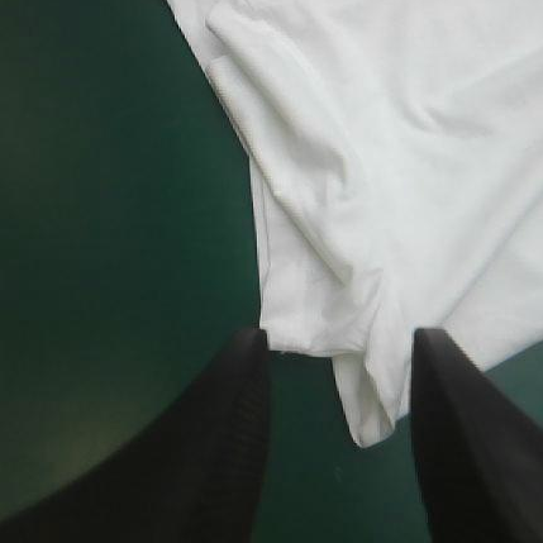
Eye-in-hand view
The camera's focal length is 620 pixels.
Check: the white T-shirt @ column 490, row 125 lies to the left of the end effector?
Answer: No.
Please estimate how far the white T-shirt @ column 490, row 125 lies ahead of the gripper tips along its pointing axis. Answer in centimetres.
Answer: The forward distance from the fingertips along the approach axis to the white T-shirt @ column 490, row 125 is 26 centimetres.
